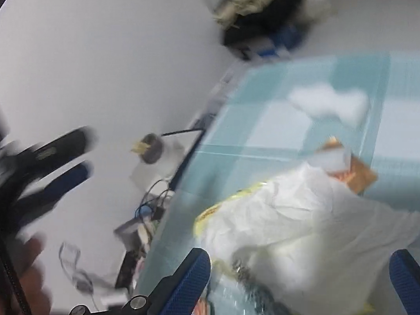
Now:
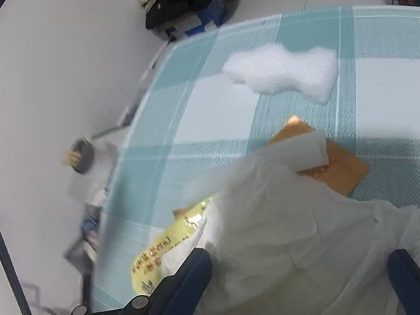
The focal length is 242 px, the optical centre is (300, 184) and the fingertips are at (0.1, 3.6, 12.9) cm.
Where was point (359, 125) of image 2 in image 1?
[377, 148]
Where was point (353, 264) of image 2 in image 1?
[350, 237]
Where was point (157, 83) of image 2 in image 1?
[237, 100]
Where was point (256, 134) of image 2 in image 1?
[305, 146]
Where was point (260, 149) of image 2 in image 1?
[305, 156]
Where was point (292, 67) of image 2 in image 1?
[335, 103]
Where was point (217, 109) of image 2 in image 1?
[281, 127]
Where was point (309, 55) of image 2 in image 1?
[348, 95]
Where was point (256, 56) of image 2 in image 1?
[311, 90]
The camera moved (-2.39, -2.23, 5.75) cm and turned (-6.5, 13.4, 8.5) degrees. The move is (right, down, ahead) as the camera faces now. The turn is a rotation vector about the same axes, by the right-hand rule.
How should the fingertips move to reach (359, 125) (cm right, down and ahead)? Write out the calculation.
In image 1: (377, 148)
Lens distortion: small
Corrected for the turn = (377, 148) rotated by (6.5, -13.4, -8.5) degrees = (311, 115)
Shift in x = 311 - 359 = -48 px
Pixels from centre = 311 - 300 = 11 px
Depth = (focal length * move right - pixels from centre * move ahead) / shift = (242 * (-2.39) - 11 * 5.75) / (-48) = (-578.38 - 63.25) / (-48) = -641.63 / (-48) = 13.4 cm
Right of the camera ~ 3.4 cm
Down from the camera ~ -3.4 cm
Offset = (right, down, depth) - fingertips = (3.4, -3.4, 13.4) - (0.1, 3.6, 12.9) = (3.3, -7.0, 0.5) cm
Between the fingers? no
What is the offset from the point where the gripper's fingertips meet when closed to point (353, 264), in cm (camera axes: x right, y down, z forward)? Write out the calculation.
In image 1: (350, 237)
Lens distortion: small
Corrected for the turn = (350, 237) rotated by (6.5, -13.4, -8.5) degrees = (297, 204)
Shift in y = 204 - 264 = -60 px
Pixels from centre = 204 - 184 = 20 px
Depth = (focal length * move down - pixels from centre * move ahead) / shift = (242 * (-2.23) - 20 * 5.75) / (-60) = (-539.66 - 115) / (-60) = -654.66 / (-60) = 10.9 cm
Right of the camera ~ 2.5 cm
Down from the camera ~ 3.8 cm
Offset = (right, down, depth) - fingertips = (2.5, 3.8, 10.9) - (0.1, 3.6, 12.9) = (2.4, 0.2, -2.0) cm
Between the fingers? maybe
